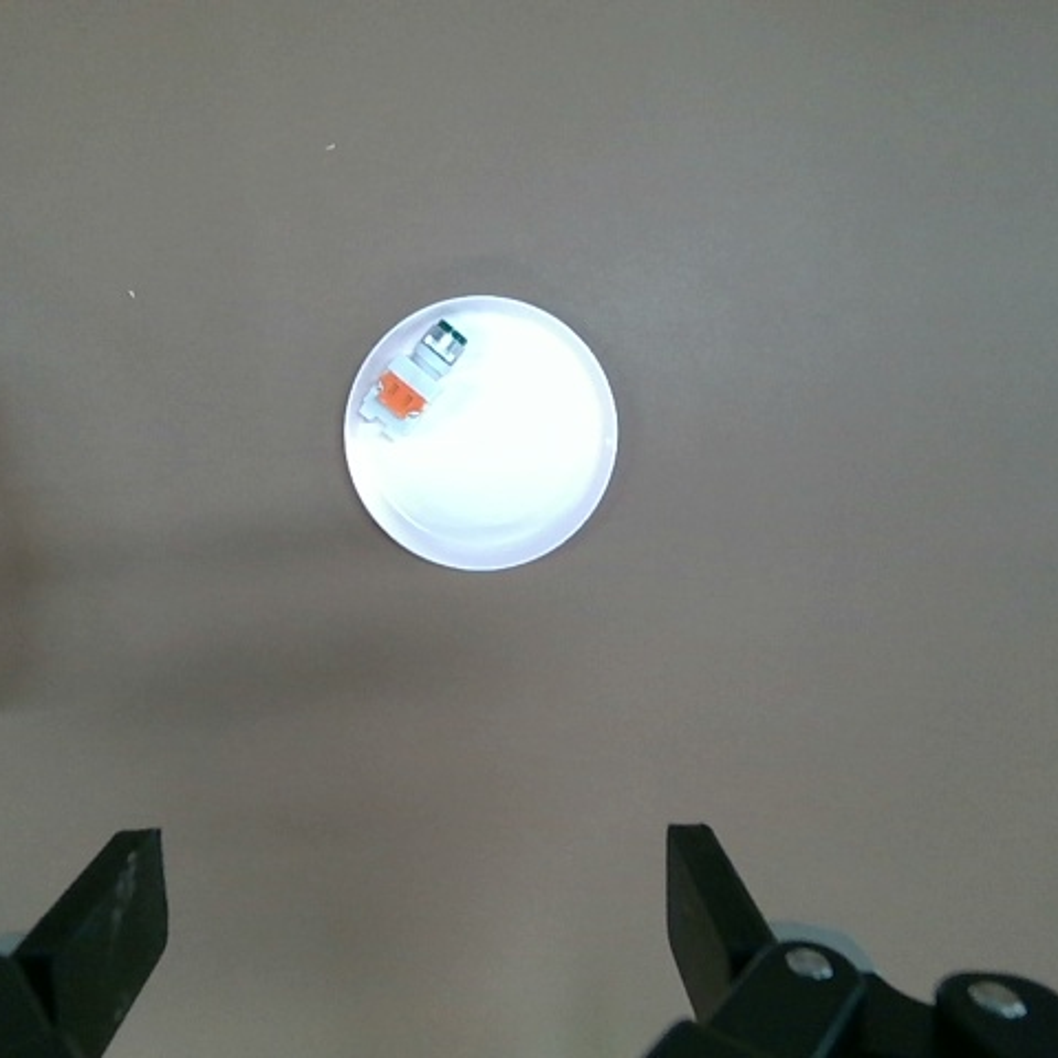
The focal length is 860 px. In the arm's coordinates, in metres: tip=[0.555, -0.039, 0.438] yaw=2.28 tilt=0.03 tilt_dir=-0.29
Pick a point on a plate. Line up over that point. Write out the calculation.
Plate: pixel (510, 477)
Going straight down, the gripper lands at: (467, 534)
Gap right in the picture ≈ 0.031 m
Gap up in the picture ≈ 0.039 m
Picture right, in the arm's axes = (cos(yaw), sin(yaw)) = (cos(2.28), sin(2.28)) = (-0.651, 0.759)
Picture up, in the arm's axes = (-sin(yaw), cos(yaw)) = (-0.759, -0.651)
Move = gap right × picture right + gap up × picture up = 0.031 × (-0.651, 0.759) + 0.039 × (-0.759, -0.651) = (-0.050, -0.002) m
Target = tip + move = (0.555, -0.039) + (-0.050, -0.002) = (0.505, -0.041) m
Distance to move = √((-0.050)² + (-0.002)²) = 0.050 m
Lined up before the move (within 0.02 m)? 0.050 ≥ 0.02, so no
